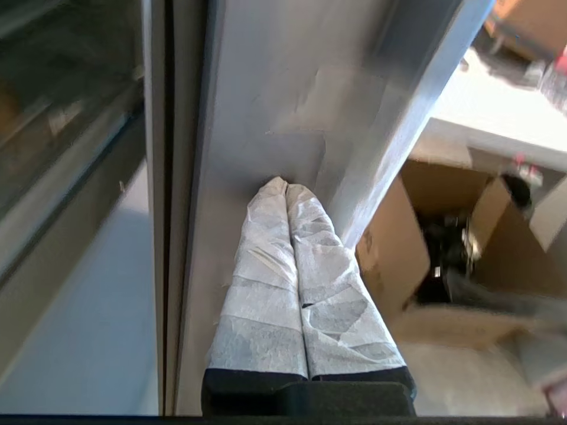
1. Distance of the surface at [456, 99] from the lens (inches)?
~30.8 inches
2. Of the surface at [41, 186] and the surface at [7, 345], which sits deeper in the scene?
the surface at [41, 186]
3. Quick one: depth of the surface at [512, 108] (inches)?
~31.0 inches
